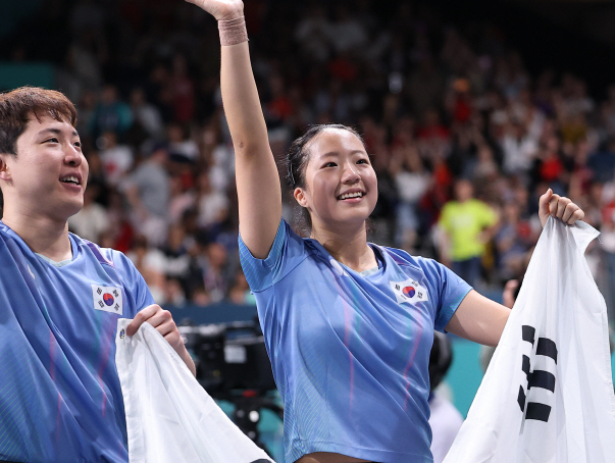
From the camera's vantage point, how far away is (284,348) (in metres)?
2.89

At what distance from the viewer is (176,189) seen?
42.5 ft

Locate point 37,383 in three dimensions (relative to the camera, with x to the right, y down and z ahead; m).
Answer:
(-0.61, 0.34, 2.57)

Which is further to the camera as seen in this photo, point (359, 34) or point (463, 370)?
point (359, 34)

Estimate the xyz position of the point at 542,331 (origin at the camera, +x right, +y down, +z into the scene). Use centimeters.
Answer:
(61, 26, 303)

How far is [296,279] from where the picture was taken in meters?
2.89

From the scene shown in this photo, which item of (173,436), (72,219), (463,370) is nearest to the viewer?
(173,436)

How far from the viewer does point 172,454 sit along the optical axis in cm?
264

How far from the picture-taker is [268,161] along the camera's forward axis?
2801 millimetres

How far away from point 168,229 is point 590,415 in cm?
964

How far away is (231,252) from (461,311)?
893cm

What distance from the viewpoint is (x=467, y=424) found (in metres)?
2.87

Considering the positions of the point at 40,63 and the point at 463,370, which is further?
the point at 40,63

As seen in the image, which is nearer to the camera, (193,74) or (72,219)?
(72,219)

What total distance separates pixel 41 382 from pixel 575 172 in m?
12.7

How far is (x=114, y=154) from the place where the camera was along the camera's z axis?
1306 centimetres

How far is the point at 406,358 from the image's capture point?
112 inches

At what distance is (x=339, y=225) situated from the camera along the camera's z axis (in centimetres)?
302

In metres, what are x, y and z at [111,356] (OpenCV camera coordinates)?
(-0.47, 0.30, 2.74)

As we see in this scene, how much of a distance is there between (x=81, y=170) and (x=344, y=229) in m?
0.70

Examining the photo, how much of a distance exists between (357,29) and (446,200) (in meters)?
4.38

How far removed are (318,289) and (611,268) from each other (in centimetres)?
922

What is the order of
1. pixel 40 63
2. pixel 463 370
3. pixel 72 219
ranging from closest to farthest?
1. pixel 463 370
2. pixel 72 219
3. pixel 40 63
